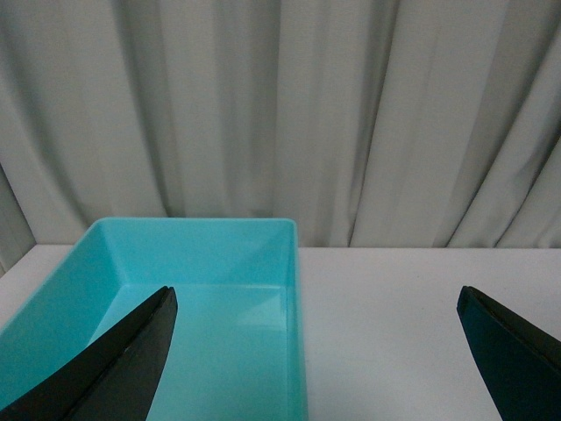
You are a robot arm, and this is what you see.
Q: Work out how far left or right the turquoise bin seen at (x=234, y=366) is from the claw. Measure in inches.
A: 2.2 inches to the left
Q: The turquoise bin — depth, in inches?
A: roughly 14.5 inches
